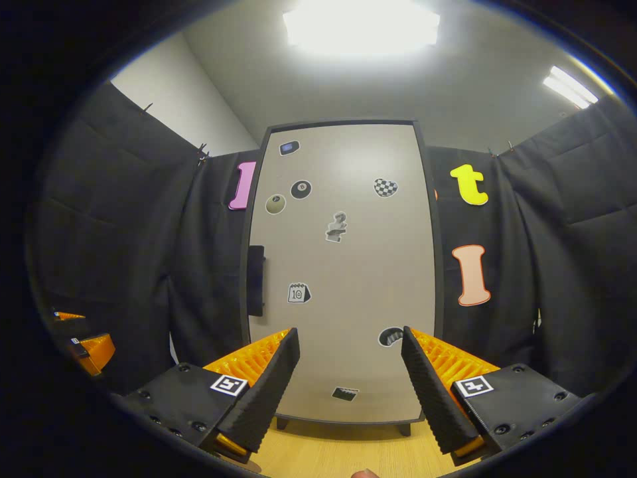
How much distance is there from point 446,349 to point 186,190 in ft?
4.316

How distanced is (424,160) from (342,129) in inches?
8.16

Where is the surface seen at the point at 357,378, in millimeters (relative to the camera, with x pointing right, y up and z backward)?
(62, -297, -314)

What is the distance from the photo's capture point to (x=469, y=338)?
0.706 m

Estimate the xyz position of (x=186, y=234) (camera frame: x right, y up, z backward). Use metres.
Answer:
(-0.687, 0.029, -0.943)

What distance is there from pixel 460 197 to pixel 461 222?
145mm

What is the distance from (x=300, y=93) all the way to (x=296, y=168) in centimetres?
208.6

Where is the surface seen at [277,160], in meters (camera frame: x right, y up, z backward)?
(-0.098, 0.199, -0.450)

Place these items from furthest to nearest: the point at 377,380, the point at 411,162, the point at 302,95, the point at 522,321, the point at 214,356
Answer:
the point at 302,95
the point at 214,356
the point at 522,321
the point at 411,162
the point at 377,380

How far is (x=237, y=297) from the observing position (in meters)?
0.841

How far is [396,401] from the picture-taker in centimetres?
28.1

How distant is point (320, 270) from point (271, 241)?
0.115 meters

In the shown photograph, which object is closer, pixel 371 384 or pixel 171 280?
pixel 371 384

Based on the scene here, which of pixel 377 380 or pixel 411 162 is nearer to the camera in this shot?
pixel 377 380

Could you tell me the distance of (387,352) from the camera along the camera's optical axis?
309mm

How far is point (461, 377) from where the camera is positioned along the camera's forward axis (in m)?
0.063

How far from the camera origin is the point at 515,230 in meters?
0.618

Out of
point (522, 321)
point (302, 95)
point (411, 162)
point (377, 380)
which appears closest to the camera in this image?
point (377, 380)

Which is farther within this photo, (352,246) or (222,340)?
(222,340)

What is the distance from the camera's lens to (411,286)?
0.318 m

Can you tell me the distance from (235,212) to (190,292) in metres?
0.491

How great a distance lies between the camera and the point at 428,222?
32.8 cm

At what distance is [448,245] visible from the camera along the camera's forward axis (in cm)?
81.3
